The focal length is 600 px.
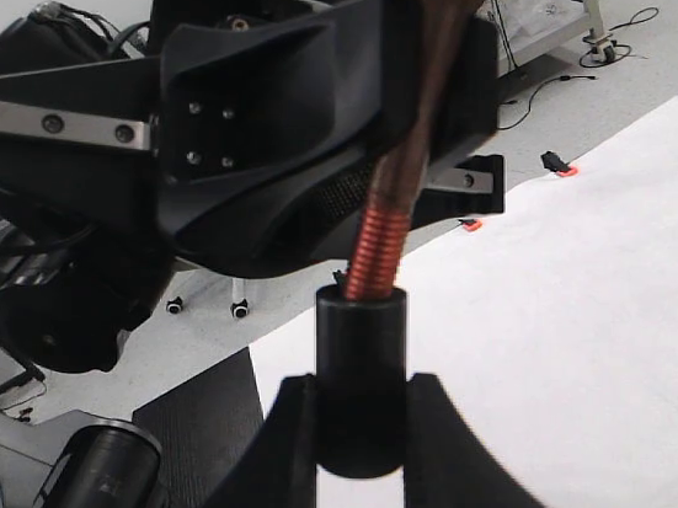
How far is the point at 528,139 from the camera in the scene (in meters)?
2.07

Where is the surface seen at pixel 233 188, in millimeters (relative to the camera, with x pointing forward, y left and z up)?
(129, 22, 14)

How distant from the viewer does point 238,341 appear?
7.227 feet

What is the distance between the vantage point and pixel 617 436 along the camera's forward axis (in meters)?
0.43

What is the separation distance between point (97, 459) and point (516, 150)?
1871mm

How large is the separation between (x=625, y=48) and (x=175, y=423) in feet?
7.19

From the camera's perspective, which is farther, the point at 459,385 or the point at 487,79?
the point at 459,385

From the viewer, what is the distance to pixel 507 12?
2.29 meters

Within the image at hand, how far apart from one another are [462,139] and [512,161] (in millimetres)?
2005

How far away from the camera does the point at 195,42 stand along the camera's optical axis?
4.95 inches

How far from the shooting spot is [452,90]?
0.346 feet

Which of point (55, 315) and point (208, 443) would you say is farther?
point (208, 443)

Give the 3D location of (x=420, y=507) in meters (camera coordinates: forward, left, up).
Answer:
(0.088, -0.012, -0.036)

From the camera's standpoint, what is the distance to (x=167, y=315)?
2593 millimetres

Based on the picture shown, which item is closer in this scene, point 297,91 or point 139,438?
point 297,91

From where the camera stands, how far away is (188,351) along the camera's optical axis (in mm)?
2307

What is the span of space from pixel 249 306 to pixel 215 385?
5.424ft

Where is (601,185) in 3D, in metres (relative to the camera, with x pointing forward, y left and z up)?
(0.637, -0.279, 0.073)

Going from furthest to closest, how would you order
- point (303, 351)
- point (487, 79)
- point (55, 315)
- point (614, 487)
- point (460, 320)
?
1. point (303, 351)
2. point (460, 320)
3. point (614, 487)
4. point (55, 315)
5. point (487, 79)

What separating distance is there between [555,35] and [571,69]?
0.525 feet

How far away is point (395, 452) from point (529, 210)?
591mm

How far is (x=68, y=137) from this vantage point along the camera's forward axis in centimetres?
14.3

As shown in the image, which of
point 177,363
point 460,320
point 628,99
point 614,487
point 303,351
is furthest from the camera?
point 177,363
